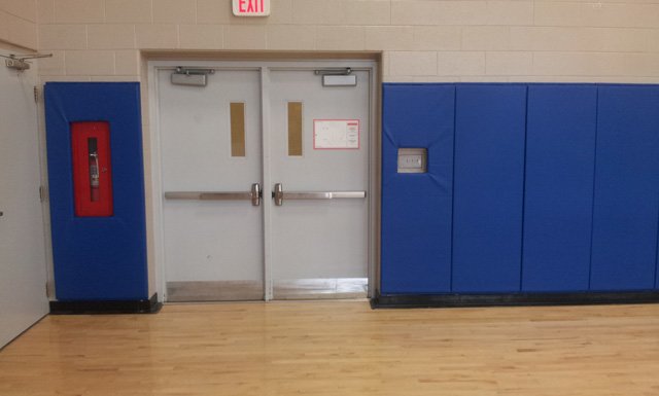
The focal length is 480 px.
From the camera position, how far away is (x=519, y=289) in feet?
13.7

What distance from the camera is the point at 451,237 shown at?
13.4 feet

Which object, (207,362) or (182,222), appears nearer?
(207,362)

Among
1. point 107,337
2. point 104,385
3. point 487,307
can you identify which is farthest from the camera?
point 487,307

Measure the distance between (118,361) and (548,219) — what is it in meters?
3.55

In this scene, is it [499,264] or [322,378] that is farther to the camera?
[499,264]

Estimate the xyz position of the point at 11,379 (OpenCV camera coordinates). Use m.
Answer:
(-1.96, 1.12, 2.93)

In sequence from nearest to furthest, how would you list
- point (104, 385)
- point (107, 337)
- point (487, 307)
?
1. point (104, 385)
2. point (107, 337)
3. point (487, 307)

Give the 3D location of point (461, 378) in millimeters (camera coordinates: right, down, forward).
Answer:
(816, 1112, 2932)

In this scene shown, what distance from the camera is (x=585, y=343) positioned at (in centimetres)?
343

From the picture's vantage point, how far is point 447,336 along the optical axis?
3.55 metres

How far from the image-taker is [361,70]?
4.19 meters

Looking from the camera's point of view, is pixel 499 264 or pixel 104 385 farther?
pixel 499 264

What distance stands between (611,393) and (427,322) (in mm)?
1379

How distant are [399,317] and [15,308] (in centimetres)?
294

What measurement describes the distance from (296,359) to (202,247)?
158 cm

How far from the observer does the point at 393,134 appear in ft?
13.1

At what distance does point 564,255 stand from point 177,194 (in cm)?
344

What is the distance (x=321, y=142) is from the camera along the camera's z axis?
14.0 feet

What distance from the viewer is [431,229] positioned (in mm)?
4078

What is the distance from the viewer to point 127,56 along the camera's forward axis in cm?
384

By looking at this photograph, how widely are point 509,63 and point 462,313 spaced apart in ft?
7.07

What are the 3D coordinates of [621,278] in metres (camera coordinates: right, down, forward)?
(2.58, 0.71, 4.20)
